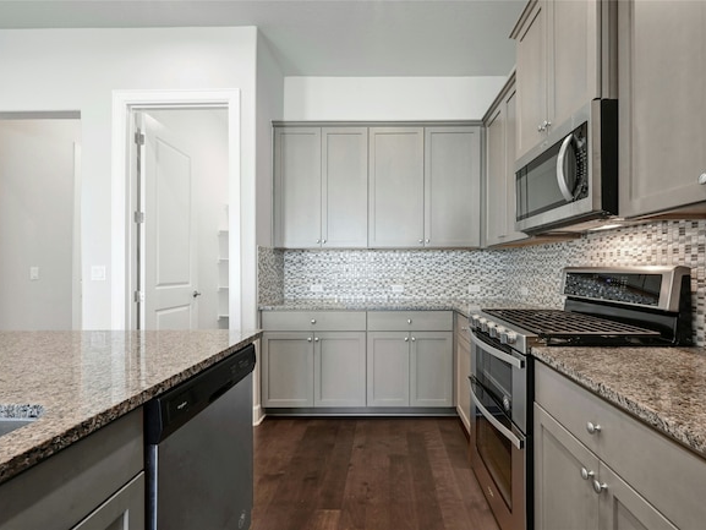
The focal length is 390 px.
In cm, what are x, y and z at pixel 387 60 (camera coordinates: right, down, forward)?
(29, -170, 326)

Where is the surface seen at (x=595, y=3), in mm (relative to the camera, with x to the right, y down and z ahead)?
(848, -915, 1348)

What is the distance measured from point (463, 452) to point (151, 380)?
7.06ft

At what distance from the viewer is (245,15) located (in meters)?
2.72

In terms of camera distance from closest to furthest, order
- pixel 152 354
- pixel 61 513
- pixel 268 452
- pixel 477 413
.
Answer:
pixel 61 513, pixel 152 354, pixel 477 413, pixel 268 452

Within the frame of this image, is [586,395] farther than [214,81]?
No

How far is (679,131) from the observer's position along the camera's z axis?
40.8 inches

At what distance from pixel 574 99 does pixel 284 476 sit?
2336mm

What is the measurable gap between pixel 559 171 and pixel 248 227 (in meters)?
2.09

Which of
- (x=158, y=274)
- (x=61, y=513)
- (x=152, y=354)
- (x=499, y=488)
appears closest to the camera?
(x=61, y=513)

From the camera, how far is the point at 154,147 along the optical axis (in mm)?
3118

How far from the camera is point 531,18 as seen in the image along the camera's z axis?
6.35 feet

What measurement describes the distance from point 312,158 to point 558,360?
2679 mm

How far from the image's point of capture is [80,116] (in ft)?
9.92

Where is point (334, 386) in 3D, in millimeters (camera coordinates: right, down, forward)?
(-139, 943, 3073)

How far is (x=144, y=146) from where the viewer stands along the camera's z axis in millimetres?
3007

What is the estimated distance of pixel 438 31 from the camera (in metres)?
2.85

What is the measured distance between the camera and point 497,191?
9.66 feet

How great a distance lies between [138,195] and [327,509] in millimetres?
2482

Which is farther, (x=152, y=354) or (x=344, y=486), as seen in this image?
(x=344, y=486)

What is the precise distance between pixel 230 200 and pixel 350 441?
1.89 m

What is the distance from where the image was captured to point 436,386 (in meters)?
3.05

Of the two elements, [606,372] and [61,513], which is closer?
[61,513]
